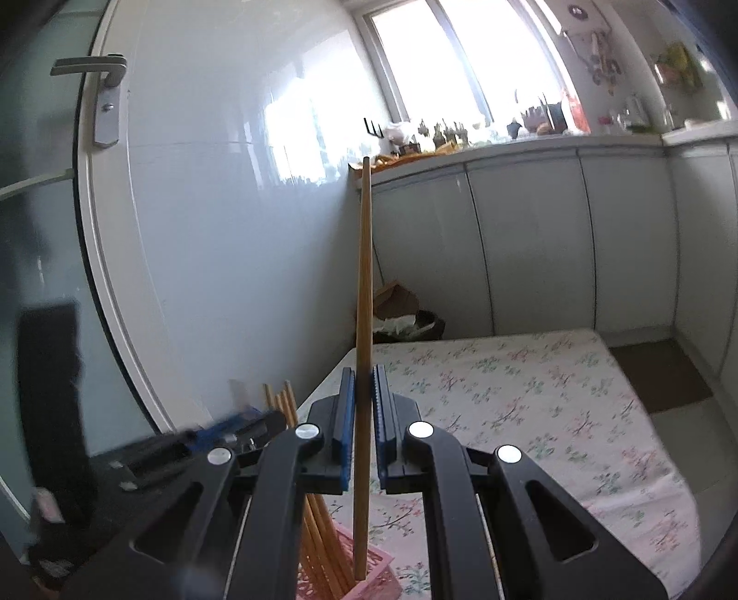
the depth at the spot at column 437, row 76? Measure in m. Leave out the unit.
1.223
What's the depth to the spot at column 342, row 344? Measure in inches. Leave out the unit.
33.2
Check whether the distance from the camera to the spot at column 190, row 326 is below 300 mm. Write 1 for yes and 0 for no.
0
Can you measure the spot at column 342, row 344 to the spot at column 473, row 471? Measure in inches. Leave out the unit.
31.2
